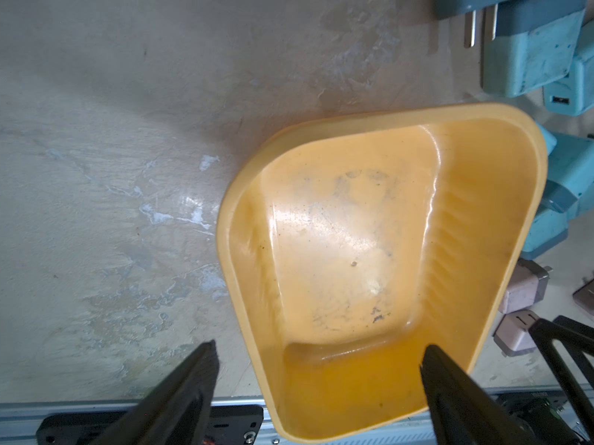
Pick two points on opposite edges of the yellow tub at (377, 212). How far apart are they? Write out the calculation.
Actual size: about 16.2 cm
Edges: (233, 305), (531, 220)
Apparent size = sqrt((531 - 233)^2 + (305 - 220)^2) = 310 px
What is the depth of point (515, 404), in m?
0.441
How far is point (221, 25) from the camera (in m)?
0.123
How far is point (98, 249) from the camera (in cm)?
16.2
